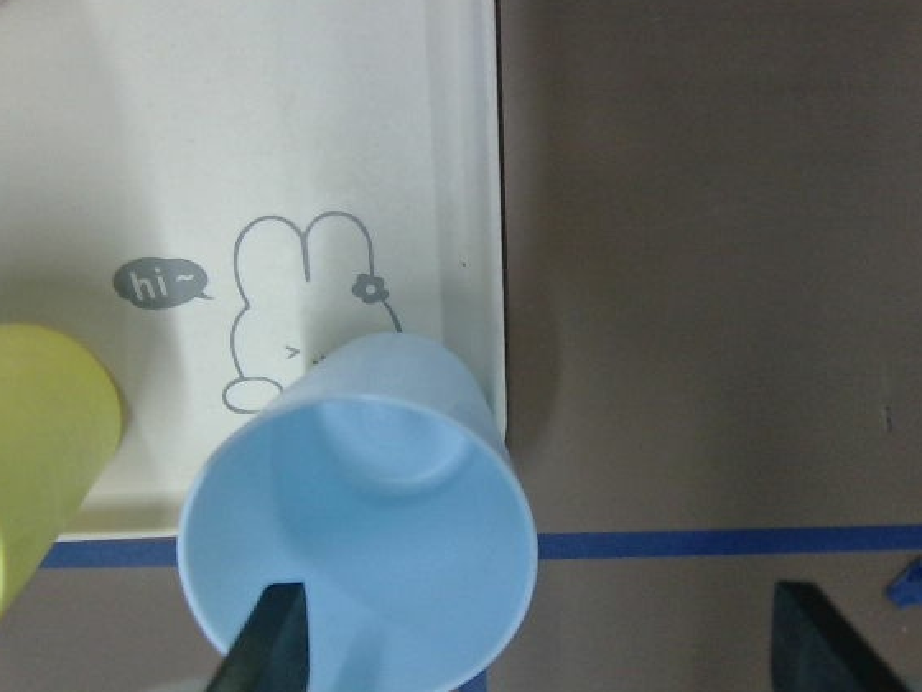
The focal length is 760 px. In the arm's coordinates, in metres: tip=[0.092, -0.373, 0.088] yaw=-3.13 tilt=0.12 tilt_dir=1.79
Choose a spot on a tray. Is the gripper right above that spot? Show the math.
Tray: at (229, 130)
Spot straight below the gripper: (543, 575)
Gap right in the picture ≈ -0.083 m
Gap up in the picture ≈ 0.099 m
Picture right, in the arm's axes = (cos(yaw), sin(yaw)) = (cos(-3.13), sin(-3.13)) = (-1.000, -0.012)
Picture up, in the arm's axes = (-sin(yaw), cos(yaw)) = (0.012, -1.000)
Move = gap right × picture right + gap up × picture up = -0.083 × (-1.000, -0.012) + 0.099 × (0.012, -1.000) = (0.084, -0.098) m
Target = tip + move = (0.092, -0.373) + (0.084, -0.098) = (0.176, -0.471) m
Length of the move = √(0.084² + (-0.098)²) = 0.129 m
Lined up (within 0.02 m)? 0.129 ≥ 0.02, so no
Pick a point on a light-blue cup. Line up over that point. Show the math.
Light-blue cup: at (369, 490)
Spot straight below the gripper: (543, 575)
Gap right in the picture ≈ -0.049 m
Gap up in the picture ≈ -0.013 m, after correcting for the viewing angle (in raw pixels, the point is above the landing spot)
Picture right, in the arm's axes = (cos(yaw), sin(yaw)) = (cos(-3.13), sin(-3.13)) = (-1.000, -0.012)
Picture up, in the arm's axes = (-sin(yaw), cos(yaw)) = (0.012, -1.000)
Move = gap right × picture right + gap up × picture up = -0.049 × (-1.000, -0.012) + (-0.013) × (0.012, -1.000) = (0.049, 0.014) m
Target = tip + move = (0.092, -0.373) + (0.049, 0.014) = (0.141, -0.359) m
Length of the move = √(0.049² + 0.014²) = 0.051 m
Lined up already (within 0.02 m)? 0.051 ≥ 0.02, so no
